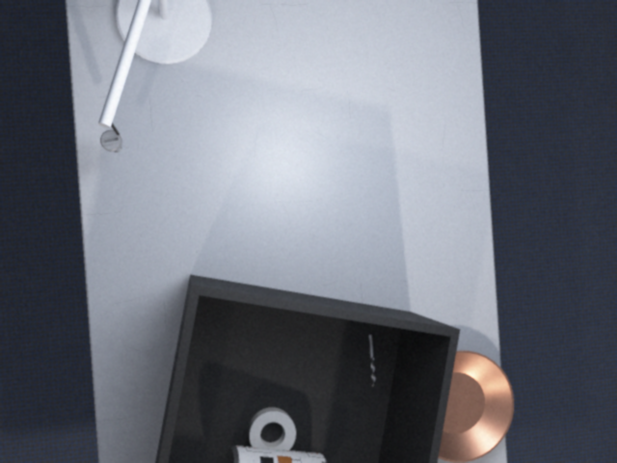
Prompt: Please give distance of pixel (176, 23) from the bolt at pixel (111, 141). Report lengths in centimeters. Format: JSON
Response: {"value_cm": 20.5}

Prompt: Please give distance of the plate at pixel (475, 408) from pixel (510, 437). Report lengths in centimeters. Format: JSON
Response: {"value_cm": 85.1}

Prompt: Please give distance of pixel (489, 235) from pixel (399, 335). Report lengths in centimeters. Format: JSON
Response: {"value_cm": 18.7}

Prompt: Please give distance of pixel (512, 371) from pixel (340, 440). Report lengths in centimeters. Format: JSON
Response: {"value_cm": 92.3}

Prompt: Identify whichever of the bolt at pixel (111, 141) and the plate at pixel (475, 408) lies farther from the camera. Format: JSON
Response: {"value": "plate"}

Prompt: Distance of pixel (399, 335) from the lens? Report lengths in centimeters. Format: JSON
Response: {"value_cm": 92.6}

